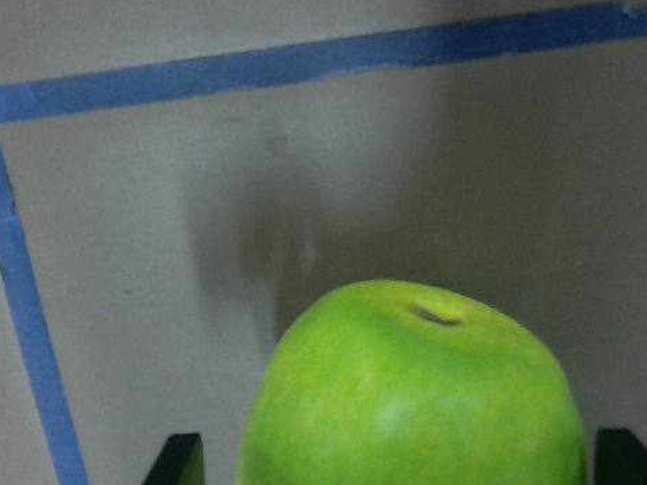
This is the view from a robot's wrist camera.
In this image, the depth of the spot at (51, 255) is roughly 0.19 m.
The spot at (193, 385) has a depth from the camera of 0.20 m.
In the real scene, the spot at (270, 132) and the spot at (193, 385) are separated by 0.08 m, point to point.
